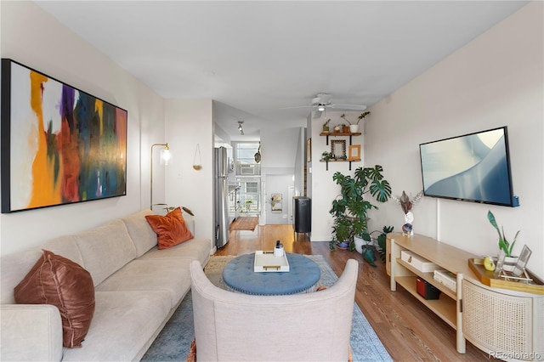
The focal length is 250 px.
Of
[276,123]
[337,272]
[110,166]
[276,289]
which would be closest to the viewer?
[276,289]

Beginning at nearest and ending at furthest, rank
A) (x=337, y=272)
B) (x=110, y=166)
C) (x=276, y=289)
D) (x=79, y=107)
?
(x=276, y=289), (x=79, y=107), (x=110, y=166), (x=337, y=272)

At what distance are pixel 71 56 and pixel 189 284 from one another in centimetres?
234

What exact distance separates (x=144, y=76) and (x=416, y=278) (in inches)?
165

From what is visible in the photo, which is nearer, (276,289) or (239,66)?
(276,289)

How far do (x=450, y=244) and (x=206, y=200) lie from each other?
3427 millimetres

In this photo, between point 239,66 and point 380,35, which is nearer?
point 380,35

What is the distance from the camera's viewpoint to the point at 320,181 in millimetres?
4988

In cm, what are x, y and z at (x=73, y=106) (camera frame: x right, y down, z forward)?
(-172, -64, 215)

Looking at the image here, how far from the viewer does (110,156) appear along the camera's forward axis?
2695 millimetres

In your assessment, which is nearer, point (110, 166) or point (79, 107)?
point (79, 107)

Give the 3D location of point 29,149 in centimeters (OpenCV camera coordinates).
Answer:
(-170, -22, 175)

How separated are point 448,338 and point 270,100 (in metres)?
3.80

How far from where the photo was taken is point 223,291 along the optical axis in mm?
998

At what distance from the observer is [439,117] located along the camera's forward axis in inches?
113

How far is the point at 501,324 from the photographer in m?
1.66

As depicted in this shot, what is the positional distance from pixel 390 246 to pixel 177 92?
3.75 metres

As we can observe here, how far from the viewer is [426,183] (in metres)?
2.99

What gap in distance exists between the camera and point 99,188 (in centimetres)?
252

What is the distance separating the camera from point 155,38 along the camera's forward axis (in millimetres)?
2342

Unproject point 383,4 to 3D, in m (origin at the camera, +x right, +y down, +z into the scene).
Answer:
(0.85, -1.34, 1.89)

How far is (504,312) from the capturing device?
1.65 m

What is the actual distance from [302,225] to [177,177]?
2.70 metres
